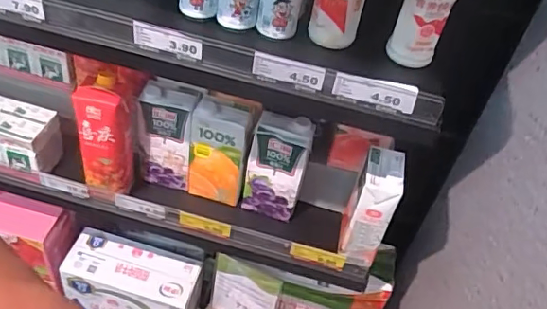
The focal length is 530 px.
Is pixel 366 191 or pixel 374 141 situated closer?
pixel 366 191

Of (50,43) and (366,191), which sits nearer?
(50,43)

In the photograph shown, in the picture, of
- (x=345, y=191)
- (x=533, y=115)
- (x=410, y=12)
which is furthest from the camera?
(x=345, y=191)

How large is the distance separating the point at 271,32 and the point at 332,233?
427 mm

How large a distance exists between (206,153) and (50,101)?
0.316 metres

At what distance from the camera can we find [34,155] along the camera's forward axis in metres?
0.887

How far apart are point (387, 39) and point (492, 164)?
0.302 metres

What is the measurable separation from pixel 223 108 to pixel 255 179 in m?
0.138

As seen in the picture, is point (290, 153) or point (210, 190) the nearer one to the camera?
point (290, 153)

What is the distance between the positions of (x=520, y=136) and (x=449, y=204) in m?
0.297

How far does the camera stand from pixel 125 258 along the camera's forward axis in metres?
1.087

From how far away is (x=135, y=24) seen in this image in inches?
25.91

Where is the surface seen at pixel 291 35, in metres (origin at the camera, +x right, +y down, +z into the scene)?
(0.026, -0.165, 0.736)

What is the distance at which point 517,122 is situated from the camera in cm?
82.4

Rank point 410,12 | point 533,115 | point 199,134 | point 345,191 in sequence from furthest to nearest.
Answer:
point 345,191 > point 199,134 > point 533,115 > point 410,12

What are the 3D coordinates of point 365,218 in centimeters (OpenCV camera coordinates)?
(14.3, 9.9, 81.8)

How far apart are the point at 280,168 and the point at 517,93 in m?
0.399

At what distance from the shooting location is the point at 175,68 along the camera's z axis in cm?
67.9

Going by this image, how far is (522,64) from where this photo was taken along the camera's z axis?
0.851m

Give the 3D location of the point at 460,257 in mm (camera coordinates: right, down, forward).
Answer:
(340, 187, 965)

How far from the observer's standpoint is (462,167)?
1029mm

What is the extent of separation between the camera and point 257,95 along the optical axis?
2.260 ft

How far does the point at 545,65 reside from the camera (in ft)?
2.502
